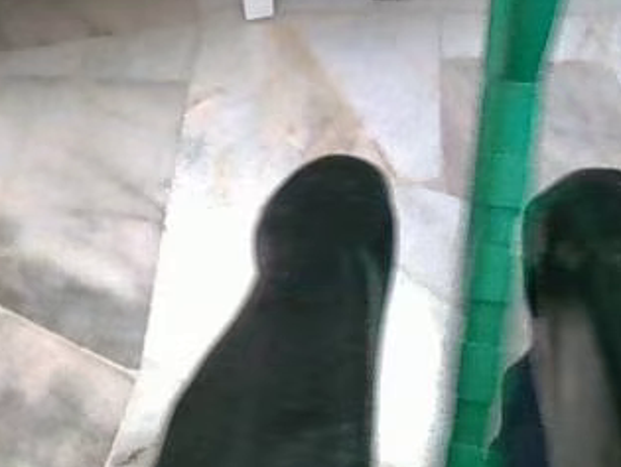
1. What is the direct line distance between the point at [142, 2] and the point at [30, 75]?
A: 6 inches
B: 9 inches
A: 6 inches
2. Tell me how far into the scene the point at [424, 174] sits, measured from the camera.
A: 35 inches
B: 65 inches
A: 35 inches
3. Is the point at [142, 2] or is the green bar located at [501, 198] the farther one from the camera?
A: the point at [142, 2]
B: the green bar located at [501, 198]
A: the point at [142, 2]
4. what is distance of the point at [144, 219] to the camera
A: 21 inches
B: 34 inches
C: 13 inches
B: 34 inches
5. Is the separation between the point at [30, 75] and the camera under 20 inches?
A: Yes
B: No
B: No
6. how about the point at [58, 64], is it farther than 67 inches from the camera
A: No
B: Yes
A: No
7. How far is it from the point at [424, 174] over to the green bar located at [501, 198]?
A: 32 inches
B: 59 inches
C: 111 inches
A: 32 inches
